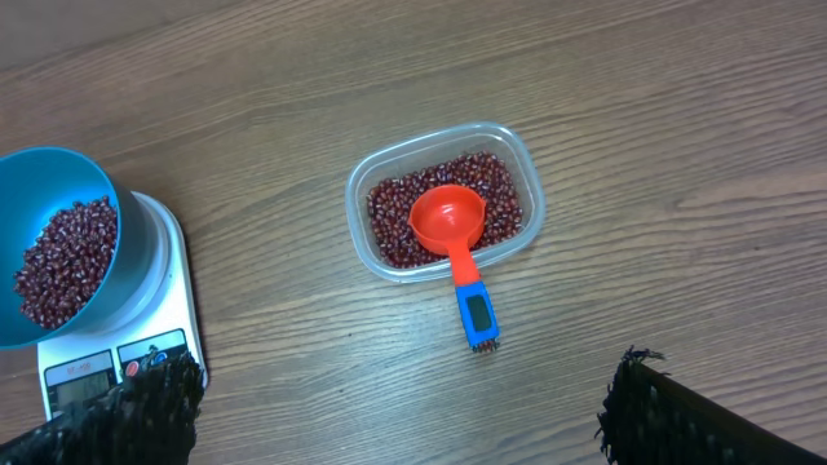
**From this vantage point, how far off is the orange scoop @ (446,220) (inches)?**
15.0 inches

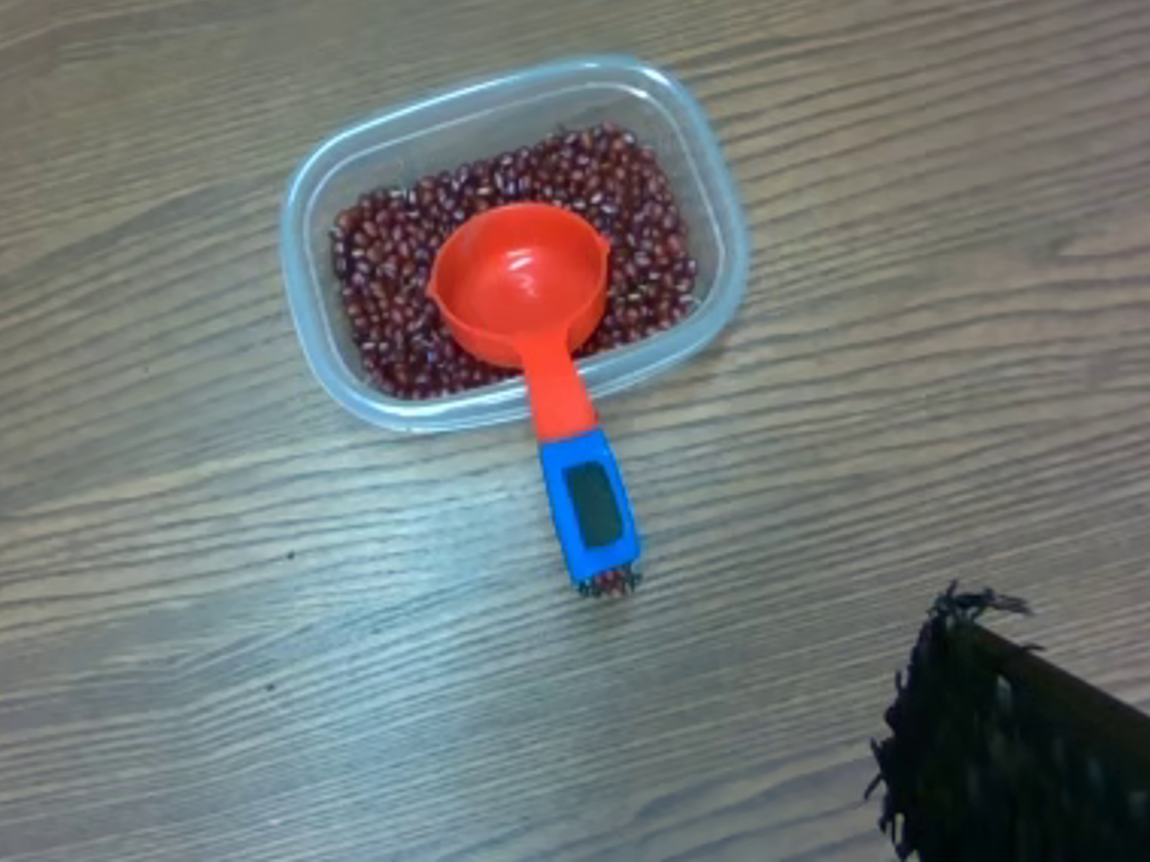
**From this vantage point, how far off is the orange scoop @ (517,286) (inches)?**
14.9 inches

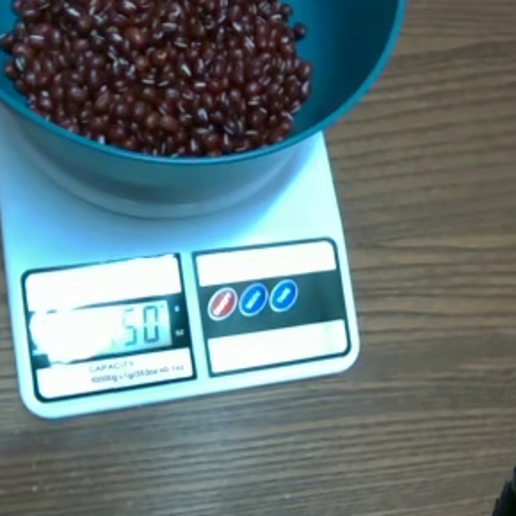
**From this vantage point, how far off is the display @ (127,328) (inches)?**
9.8 inches

